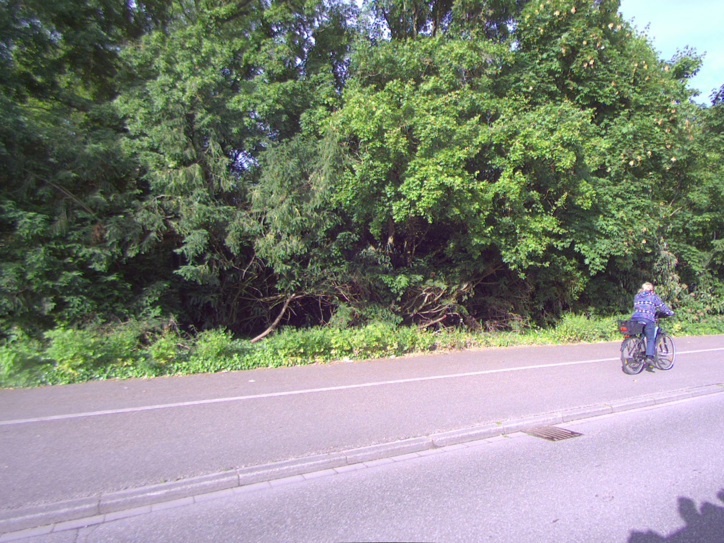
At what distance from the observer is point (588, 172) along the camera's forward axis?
1188 centimetres

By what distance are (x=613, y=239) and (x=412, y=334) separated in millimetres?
6201

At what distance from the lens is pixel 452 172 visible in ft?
27.6

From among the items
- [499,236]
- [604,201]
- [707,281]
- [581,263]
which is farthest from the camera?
[707,281]

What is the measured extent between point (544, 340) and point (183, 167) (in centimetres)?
910

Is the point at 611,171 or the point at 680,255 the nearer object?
the point at 611,171

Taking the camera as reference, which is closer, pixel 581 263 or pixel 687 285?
pixel 581 263

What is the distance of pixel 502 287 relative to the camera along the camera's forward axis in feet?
44.8

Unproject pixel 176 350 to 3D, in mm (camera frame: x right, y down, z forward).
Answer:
(-3241, 1331, 8062)

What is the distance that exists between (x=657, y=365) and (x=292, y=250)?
8.34 meters

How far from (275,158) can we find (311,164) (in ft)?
3.04

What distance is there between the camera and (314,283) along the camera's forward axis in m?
10.9

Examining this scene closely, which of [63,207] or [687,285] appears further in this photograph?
[687,285]

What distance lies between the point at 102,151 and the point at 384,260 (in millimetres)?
6626

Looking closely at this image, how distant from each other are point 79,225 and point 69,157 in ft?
4.05

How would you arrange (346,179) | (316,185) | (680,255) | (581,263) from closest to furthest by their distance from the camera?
(316,185) → (346,179) → (581,263) → (680,255)

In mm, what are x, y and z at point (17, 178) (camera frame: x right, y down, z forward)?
(-5724, -1485, 7849)

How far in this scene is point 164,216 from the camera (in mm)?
9007

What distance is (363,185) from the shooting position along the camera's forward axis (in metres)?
10.0

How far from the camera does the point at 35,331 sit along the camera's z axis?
8.09m

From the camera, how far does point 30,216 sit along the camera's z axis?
7.61 meters

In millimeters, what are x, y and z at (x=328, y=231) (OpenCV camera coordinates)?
(-900, -1068, 12460)

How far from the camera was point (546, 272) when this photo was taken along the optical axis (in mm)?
13323
